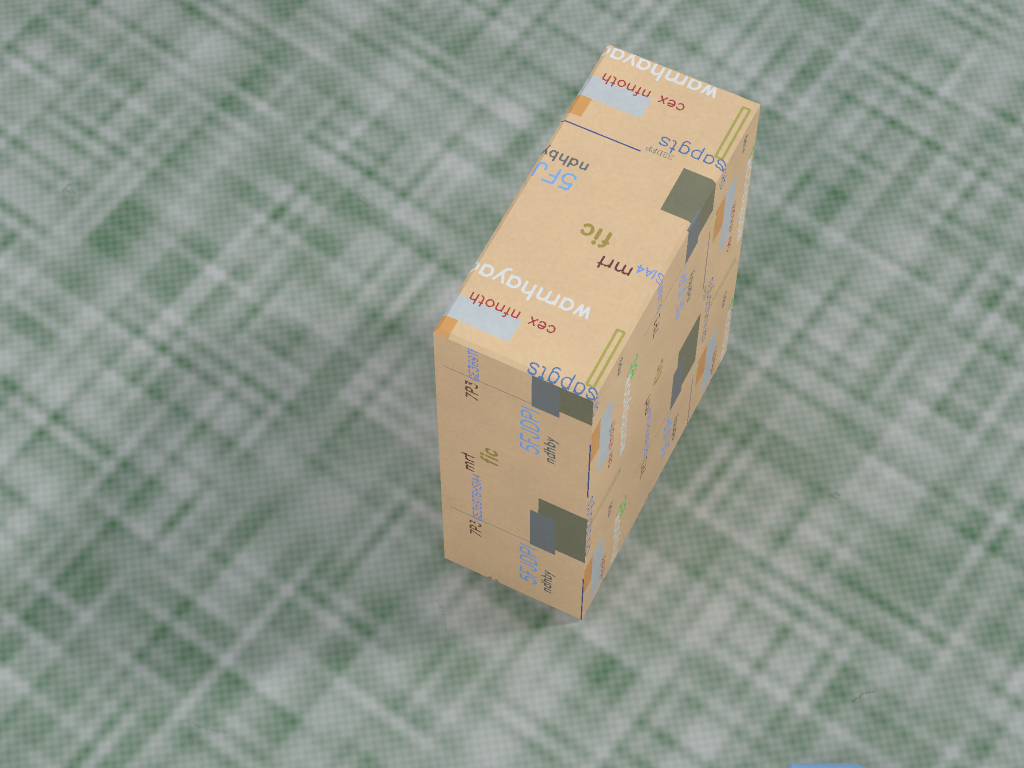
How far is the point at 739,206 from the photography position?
1.614ft

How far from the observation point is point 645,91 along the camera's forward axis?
1.545ft

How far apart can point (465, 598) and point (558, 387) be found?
8.9 cm

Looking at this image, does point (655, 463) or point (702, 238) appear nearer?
point (702, 238)

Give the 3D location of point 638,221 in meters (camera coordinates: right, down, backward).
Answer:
(0.022, -0.029, -0.456)

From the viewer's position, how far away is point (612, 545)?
1.680 feet

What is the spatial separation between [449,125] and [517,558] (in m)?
0.118

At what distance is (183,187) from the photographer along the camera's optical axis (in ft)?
1.863

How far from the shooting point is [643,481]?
515mm

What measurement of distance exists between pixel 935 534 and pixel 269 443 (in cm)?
13.8

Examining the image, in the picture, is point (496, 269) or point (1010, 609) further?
point (1010, 609)

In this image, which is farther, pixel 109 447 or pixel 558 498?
pixel 109 447

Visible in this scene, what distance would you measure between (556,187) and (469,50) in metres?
0.135

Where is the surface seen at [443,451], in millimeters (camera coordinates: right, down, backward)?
(-13, 13, -481)

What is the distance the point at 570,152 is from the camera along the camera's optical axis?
46.4cm

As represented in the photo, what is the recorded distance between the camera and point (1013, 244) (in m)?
0.560

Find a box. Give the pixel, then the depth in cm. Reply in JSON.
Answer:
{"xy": [591, 328], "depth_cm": 44.5}

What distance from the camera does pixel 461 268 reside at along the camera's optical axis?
0.557 metres
